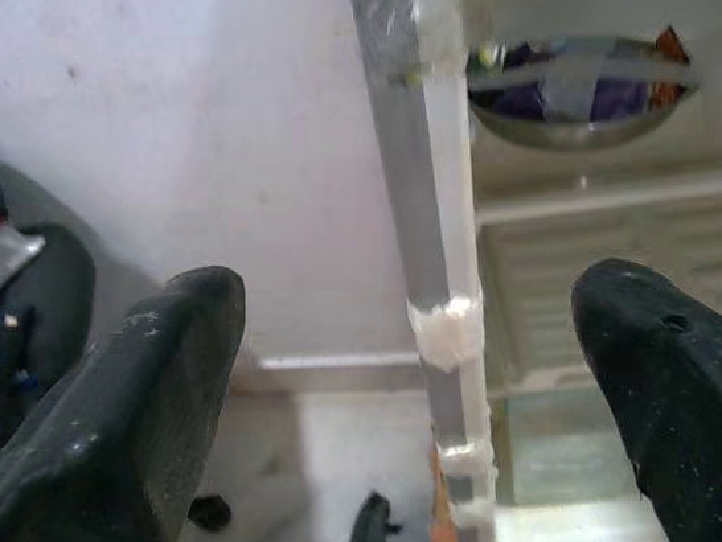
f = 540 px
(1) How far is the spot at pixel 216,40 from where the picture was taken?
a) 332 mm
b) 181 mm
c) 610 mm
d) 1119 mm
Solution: c)
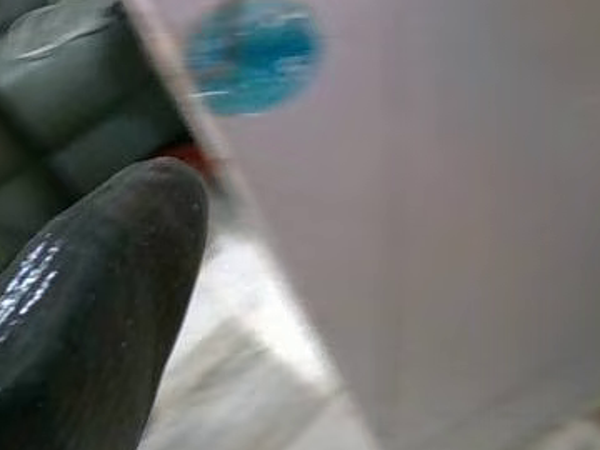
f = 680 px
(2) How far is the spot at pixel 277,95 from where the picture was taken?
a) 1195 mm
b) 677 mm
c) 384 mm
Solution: c)
